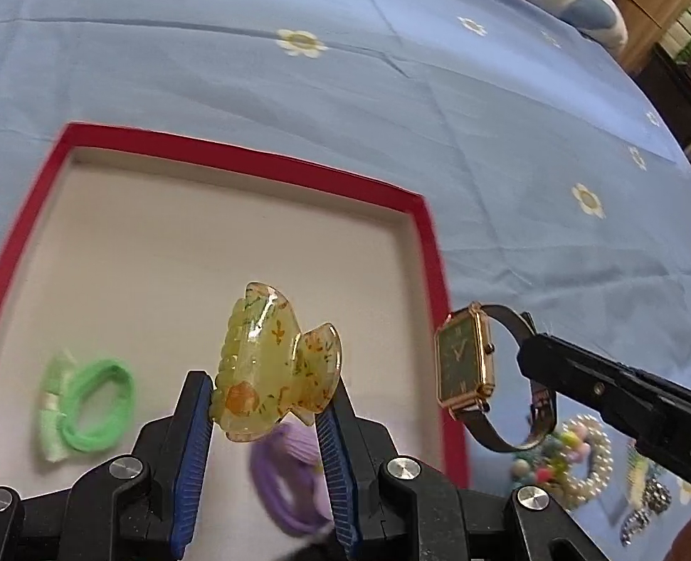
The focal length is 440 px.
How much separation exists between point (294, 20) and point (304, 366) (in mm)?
363

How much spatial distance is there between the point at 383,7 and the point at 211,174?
36.6 centimetres

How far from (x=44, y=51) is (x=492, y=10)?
0.71 meters

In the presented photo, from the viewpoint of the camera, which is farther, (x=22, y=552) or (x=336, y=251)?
(x=336, y=251)

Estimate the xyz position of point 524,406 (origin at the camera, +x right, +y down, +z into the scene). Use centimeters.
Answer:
(11.3, 7.6, 24.9)

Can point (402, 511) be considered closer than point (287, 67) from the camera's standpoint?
Yes

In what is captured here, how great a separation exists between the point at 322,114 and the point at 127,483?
0.28m

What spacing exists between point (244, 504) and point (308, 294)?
109 millimetres

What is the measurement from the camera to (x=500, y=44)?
55.0cm

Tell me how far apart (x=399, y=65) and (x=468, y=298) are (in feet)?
0.80

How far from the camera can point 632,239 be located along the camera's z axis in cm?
42.7

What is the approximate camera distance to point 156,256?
7.94 inches

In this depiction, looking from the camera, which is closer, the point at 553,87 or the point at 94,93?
the point at 94,93

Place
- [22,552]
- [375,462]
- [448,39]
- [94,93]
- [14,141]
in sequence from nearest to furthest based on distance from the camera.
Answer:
[22,552]
[375,462]
[14,141]
[94,93]
[448,39]

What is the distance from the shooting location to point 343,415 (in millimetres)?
101

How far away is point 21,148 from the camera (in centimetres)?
19.4

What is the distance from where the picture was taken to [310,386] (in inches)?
4.45

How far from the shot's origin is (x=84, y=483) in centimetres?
6.5

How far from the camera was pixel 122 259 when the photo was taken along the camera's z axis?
0.633 ft

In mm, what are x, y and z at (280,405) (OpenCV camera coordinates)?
(-16, 32, 110)

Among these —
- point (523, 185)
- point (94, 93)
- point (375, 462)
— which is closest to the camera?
point (375, 462)

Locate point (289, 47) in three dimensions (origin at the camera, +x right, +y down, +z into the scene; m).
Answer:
(-0.040, -0.197, 0.332)

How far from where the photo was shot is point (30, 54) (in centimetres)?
22.6
